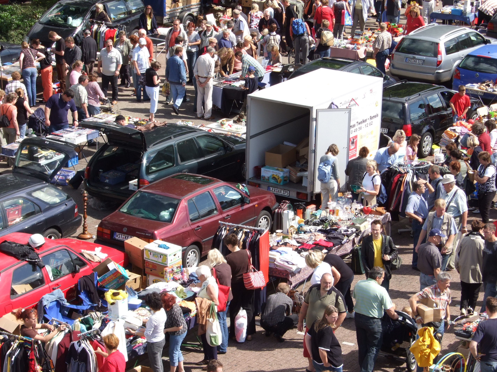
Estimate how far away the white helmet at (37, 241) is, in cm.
1804.7
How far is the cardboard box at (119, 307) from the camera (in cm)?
1664.1
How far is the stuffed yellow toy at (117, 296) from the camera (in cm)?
1690.6
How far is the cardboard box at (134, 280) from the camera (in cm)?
1910.9
